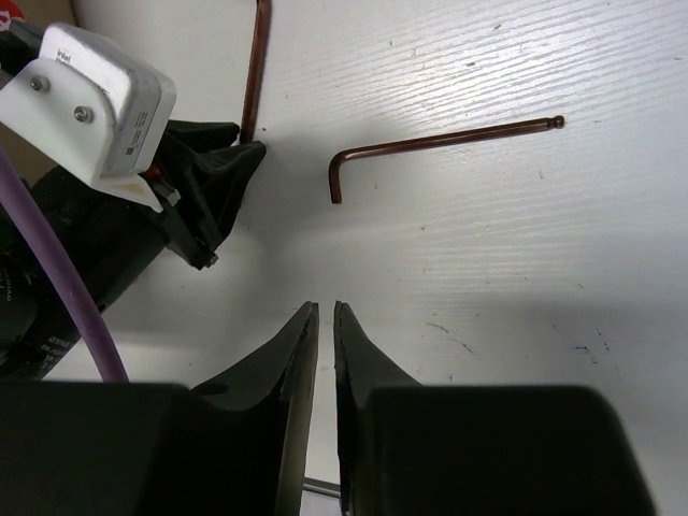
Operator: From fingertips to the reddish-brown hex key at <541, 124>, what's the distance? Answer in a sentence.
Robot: The separation between the fingertips and the reddish-brown hex key at <541, 124> measures 0.163 metres.
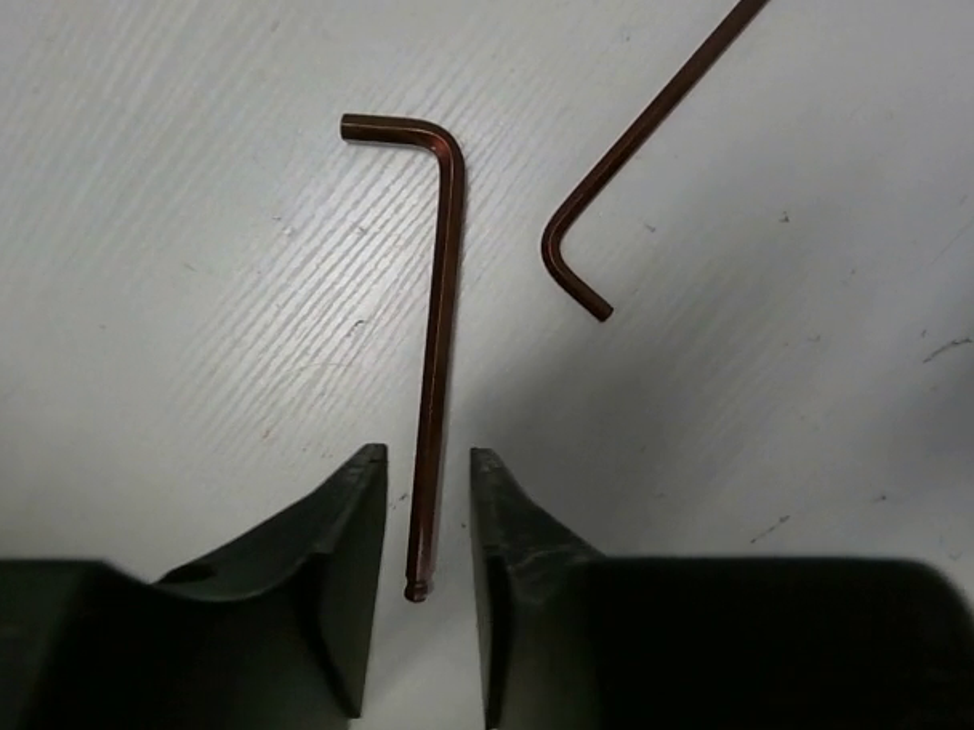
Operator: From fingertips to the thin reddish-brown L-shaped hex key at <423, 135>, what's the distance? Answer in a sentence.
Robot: The separation between the fingertips and the thin reddish-brown L-shaped hex key at <423, 135> measures 0.107 metres.
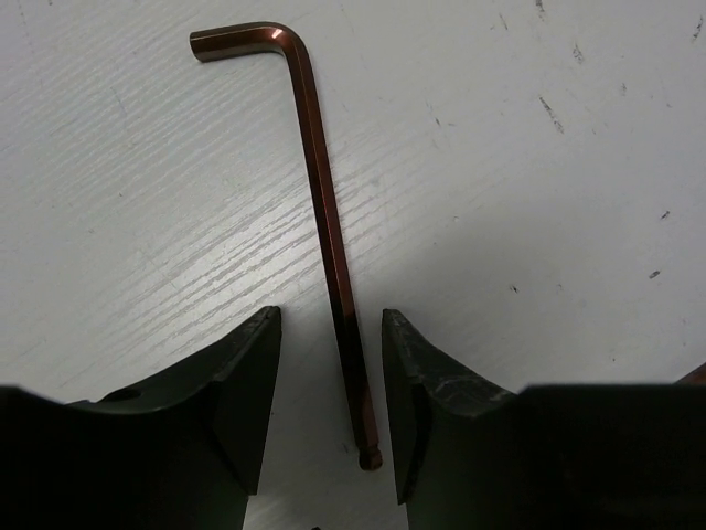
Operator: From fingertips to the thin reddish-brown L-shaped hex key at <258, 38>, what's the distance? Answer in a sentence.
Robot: The separation between the fingertips and the thin reddish-brown L-shaped hex key at <258, 38> measures 0.101 metres.
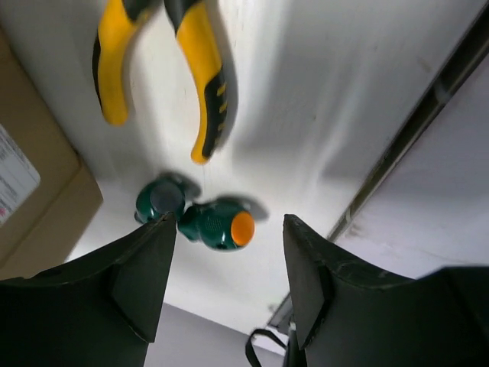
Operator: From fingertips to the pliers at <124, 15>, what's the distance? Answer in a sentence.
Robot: The separation between the fingertips and the pliers at <124, 15> measures 0.097 metres.
